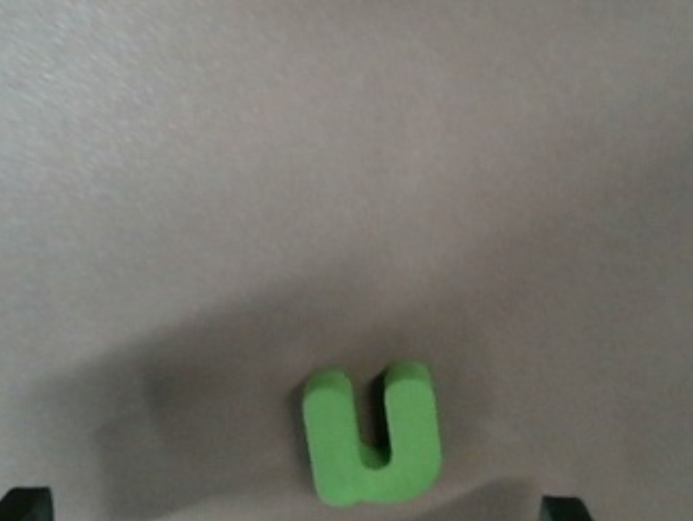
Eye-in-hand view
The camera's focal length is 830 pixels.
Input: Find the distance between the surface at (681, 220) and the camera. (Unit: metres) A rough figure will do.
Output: 0.14 metres
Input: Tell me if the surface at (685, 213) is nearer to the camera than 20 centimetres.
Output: yes
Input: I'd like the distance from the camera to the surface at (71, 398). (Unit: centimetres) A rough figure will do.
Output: 16 centimetres
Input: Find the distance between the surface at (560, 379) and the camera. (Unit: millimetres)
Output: 155 millimetres
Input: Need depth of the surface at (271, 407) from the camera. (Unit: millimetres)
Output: 159 millimetres
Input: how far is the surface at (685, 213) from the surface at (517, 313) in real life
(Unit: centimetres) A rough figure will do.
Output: 3 centimetres
